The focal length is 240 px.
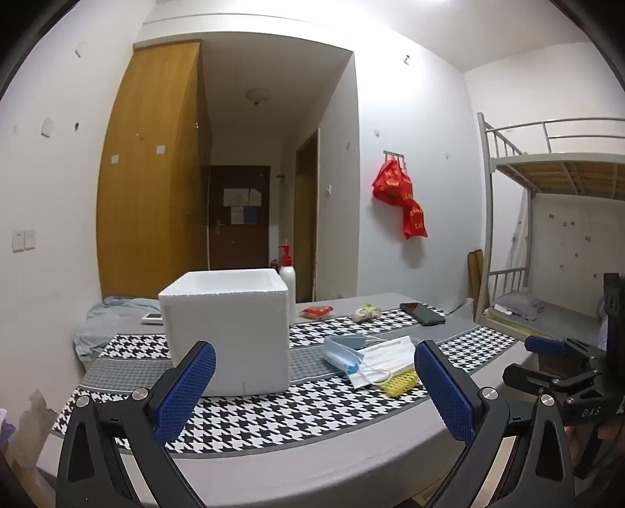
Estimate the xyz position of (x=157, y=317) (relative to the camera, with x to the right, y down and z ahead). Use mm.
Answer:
(-427, 123, 546)

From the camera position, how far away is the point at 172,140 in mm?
1188

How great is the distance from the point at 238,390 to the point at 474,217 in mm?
2618

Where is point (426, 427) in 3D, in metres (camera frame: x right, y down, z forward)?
(0.144, 0.200, 0.237)

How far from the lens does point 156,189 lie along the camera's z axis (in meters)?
1.22

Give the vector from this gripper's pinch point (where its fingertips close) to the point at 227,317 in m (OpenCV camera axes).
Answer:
(-0.110, 0.022, 0.156)

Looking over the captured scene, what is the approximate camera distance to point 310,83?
76.61 inches

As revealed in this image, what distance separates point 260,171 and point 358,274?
299.4 centimetres

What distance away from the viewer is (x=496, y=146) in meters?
1.20

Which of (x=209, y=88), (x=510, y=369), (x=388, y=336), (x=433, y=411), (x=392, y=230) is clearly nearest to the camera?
(x=510, y=369)

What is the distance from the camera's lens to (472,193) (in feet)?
6.59

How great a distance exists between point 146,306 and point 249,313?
1334 mm

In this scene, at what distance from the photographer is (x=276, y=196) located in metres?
3.97

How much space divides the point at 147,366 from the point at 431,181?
2182mm

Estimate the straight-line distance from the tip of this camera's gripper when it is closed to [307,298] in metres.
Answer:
3.03

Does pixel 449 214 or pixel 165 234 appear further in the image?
pixel 449 214

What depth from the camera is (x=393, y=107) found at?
1.55m

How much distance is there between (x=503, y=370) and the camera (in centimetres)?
32.6

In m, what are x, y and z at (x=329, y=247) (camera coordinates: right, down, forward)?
(0.132, -0.213, 2.134)

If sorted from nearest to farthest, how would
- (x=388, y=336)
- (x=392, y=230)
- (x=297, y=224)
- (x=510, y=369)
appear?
1. (x=510, y=369)
2. (x=388, y=336)
3. (x=392, y=230)
4. (x=297, y=224)

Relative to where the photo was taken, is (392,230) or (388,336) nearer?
(388,336)

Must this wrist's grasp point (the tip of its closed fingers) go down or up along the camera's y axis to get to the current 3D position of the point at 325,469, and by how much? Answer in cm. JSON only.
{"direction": "down", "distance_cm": 17.3}

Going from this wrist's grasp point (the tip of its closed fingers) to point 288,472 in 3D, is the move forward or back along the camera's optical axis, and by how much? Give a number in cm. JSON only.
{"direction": "forward", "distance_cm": 5.4}

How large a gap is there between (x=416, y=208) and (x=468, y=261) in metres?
1.01

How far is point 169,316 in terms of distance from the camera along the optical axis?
0.27m

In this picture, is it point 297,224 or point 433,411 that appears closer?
point 433,411

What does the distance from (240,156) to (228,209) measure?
937 mm
